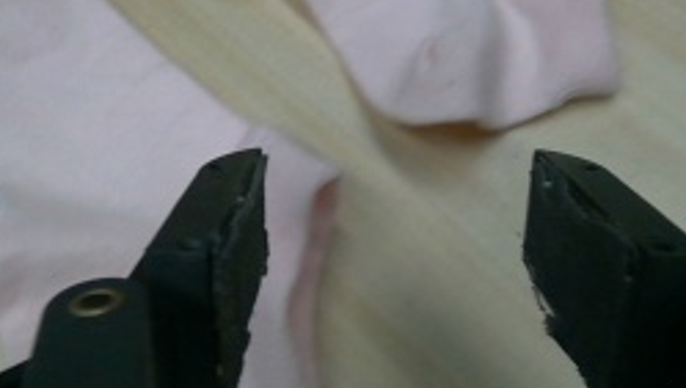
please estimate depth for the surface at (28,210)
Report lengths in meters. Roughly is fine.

approximately 0.16 meters

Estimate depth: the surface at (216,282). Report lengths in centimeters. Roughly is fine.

approximately 7 centimeters

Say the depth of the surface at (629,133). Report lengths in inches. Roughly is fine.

approximately 6 inches

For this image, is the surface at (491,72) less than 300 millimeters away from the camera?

yes

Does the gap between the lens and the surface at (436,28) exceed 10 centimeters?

yes

